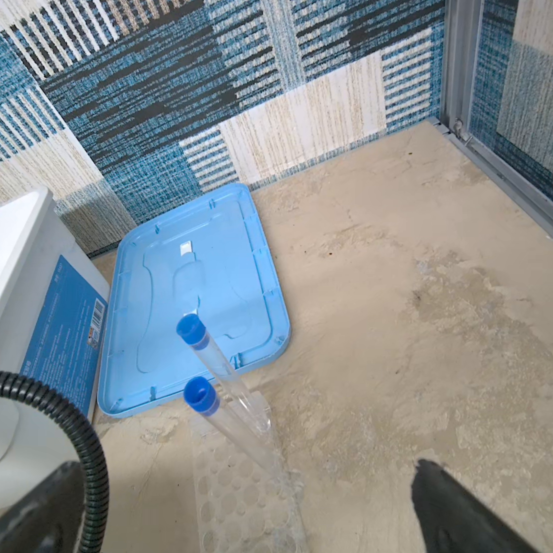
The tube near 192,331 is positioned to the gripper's left.
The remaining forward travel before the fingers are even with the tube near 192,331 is 11.6 centimeters.
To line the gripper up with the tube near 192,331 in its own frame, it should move 3.3 centimeters left and 2.7 centimeters down.
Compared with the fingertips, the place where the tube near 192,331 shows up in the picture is higher.
